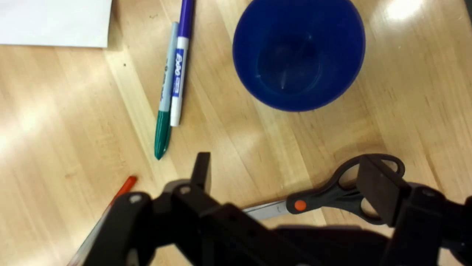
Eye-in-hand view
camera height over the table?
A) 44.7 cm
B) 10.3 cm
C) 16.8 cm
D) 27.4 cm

D

